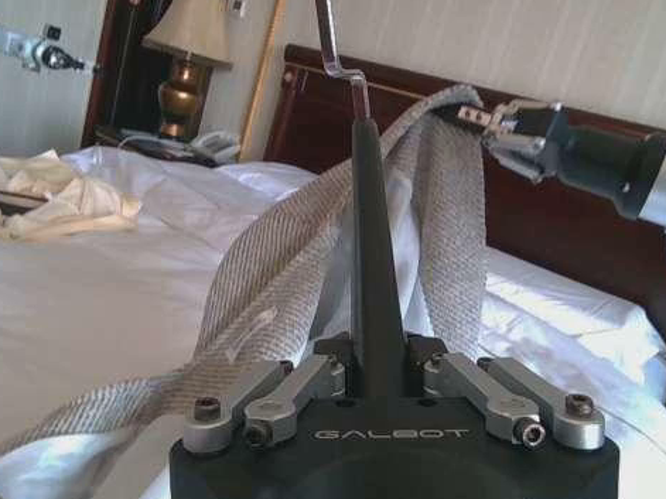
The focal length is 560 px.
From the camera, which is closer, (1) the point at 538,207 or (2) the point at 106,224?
(2) the point at 106,224

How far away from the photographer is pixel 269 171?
2.205 metres

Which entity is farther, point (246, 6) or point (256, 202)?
point (246, 6)

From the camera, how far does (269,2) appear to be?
267.2cm

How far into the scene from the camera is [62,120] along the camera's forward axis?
364.2 cm

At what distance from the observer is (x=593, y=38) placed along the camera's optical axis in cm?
178.7

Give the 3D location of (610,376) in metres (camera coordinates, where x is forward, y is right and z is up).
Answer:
(1.074, 0.537, -0.246)

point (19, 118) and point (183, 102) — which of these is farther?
point (19, 118)

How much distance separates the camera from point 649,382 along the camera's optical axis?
55.68 inches

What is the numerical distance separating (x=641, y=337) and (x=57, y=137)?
355.8cm

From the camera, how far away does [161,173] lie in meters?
1.658

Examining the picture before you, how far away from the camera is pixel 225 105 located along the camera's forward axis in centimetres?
288.1

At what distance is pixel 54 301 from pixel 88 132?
321.6 cm

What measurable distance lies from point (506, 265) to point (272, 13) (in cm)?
173.5

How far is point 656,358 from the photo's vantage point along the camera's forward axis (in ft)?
4.999

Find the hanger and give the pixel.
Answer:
[371, 228]

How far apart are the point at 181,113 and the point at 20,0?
141.6 cm

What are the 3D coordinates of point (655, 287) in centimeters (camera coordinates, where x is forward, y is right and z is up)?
(167.2, 98.2, -11.6)
